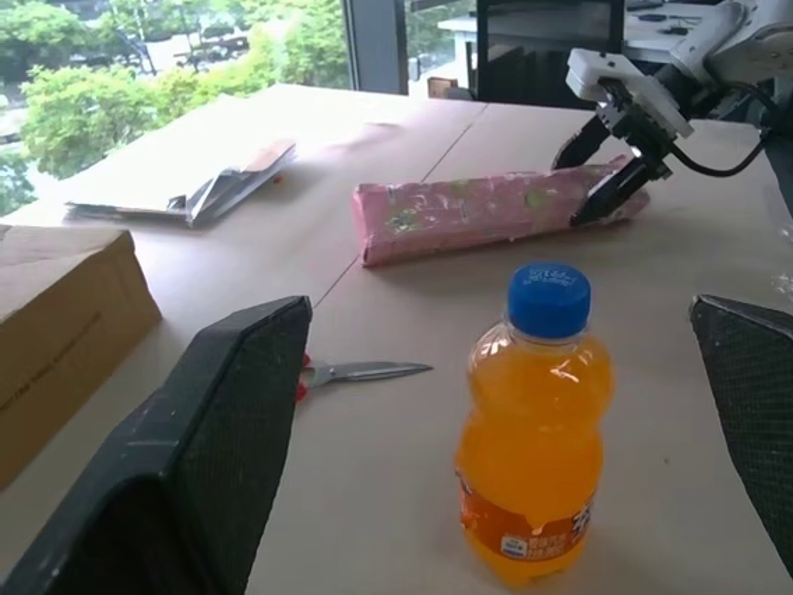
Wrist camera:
Tell me the distance between the camera and the orange bottle located at [532, 425]. Answer in cm. Roughly is fine.
Answer: 19
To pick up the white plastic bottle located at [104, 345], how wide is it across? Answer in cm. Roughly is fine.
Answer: not in this picture
